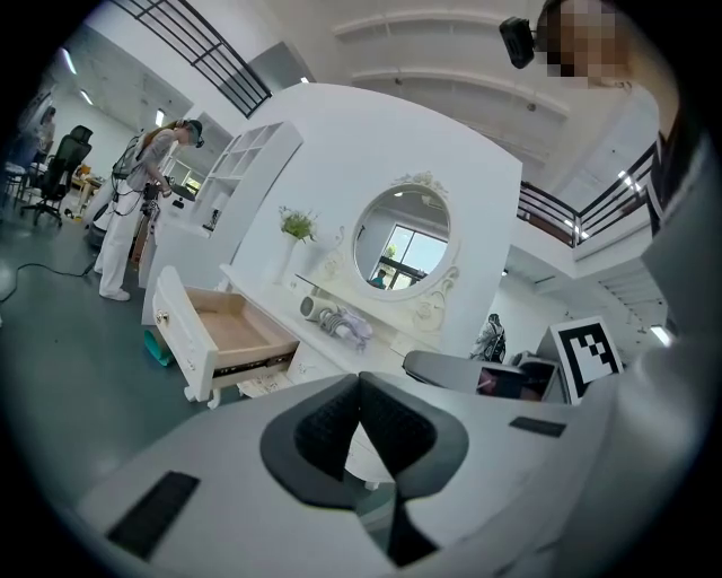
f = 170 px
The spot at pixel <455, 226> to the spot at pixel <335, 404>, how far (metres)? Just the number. 0.838
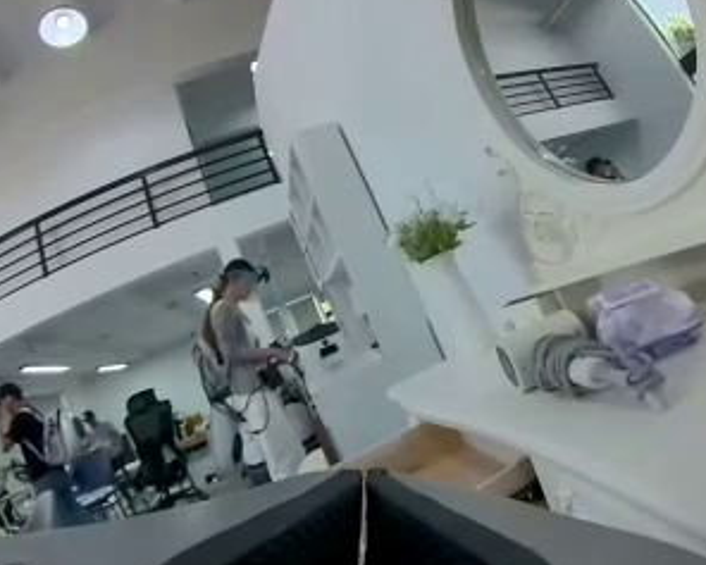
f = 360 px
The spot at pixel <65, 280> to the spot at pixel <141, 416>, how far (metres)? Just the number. 2.100
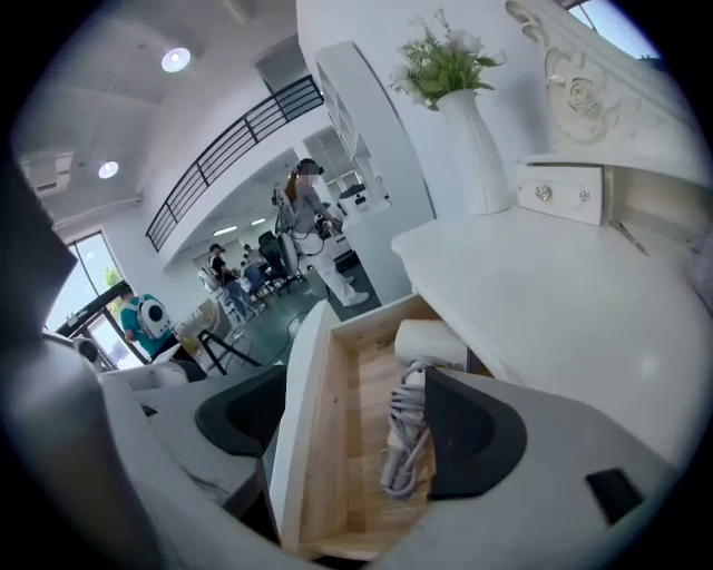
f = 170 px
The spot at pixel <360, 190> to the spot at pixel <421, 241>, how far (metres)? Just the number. 2.332
